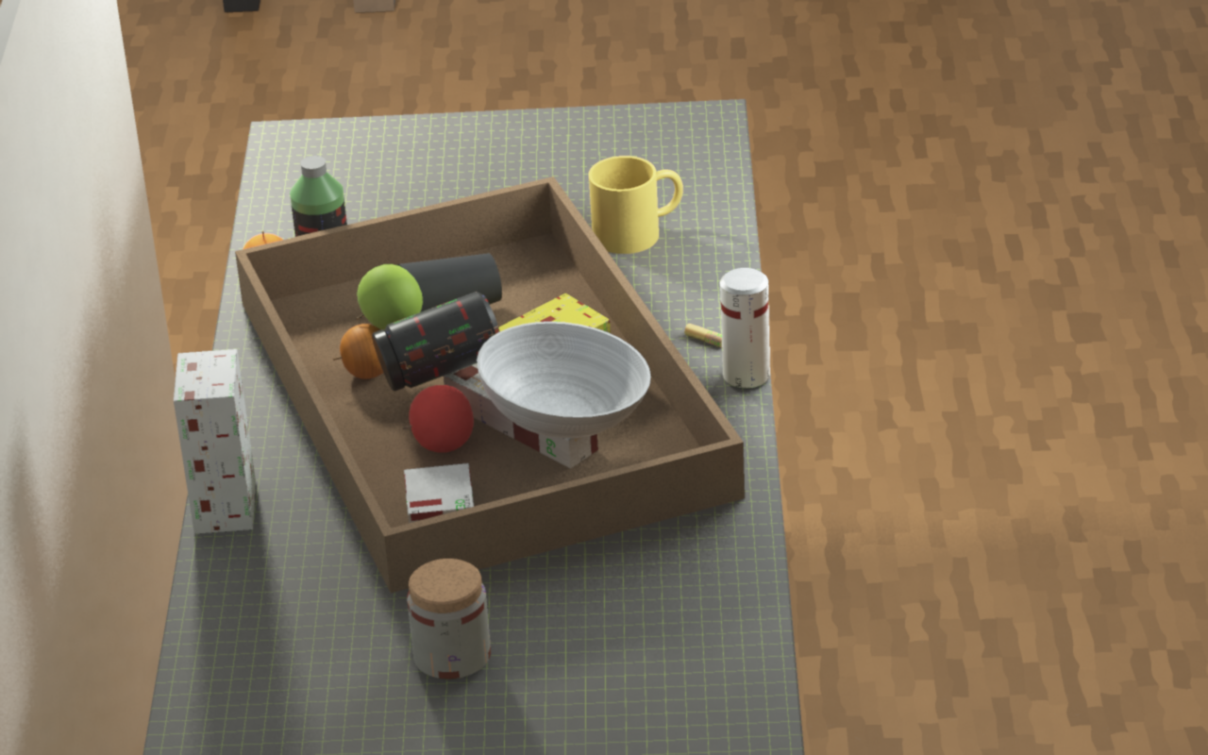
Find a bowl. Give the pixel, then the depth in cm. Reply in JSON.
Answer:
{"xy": [562, 377], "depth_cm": 344.8}

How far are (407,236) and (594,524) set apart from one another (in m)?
0.591

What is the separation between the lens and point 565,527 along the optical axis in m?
3.276

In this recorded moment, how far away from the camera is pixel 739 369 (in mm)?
3492

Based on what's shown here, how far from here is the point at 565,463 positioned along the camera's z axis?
3400mm

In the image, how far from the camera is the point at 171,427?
4259 mm

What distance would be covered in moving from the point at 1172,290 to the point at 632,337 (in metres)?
1.417

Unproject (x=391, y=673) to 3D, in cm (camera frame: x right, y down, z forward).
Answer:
(-21.5, 29.8, 313.3)

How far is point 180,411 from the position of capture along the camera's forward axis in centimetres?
324.7

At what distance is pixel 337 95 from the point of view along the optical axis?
5.334m

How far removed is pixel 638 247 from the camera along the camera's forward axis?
12.319 ft

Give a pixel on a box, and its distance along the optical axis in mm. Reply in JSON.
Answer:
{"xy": [437, 491], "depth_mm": 3329}

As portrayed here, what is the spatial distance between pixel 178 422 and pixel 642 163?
2.531 ft

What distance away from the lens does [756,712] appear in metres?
3.057

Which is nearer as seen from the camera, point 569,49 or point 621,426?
point 621,426

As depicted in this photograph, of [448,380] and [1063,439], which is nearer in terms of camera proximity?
[448,380]

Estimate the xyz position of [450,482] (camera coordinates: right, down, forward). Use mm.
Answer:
(-165, 113, 3340)

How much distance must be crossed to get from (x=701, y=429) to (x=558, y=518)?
0.734ft
